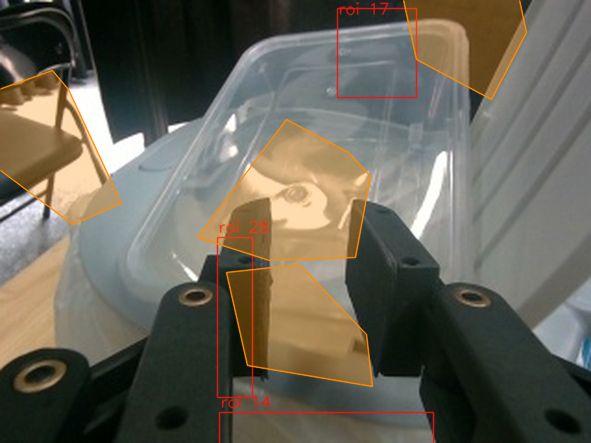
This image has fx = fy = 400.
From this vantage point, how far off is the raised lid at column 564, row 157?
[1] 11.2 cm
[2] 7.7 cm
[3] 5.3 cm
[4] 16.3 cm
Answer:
[1] 11.2 cm
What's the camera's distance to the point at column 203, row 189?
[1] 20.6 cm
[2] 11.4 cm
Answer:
[1] 20.6 cm
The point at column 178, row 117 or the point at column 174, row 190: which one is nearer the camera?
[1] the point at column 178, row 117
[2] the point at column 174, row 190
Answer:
[2] the point at column 174, row 190
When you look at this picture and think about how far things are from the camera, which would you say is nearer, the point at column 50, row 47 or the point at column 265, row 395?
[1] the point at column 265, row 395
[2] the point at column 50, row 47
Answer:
[1] the point at column 265, row 395
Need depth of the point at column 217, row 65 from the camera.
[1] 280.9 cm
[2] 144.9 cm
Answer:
[2] 144.9 cm
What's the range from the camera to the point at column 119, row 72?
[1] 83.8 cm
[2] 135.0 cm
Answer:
[2] 135.0 cm
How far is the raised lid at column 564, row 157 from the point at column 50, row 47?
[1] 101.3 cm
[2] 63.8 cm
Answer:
[1] 101.3 cm
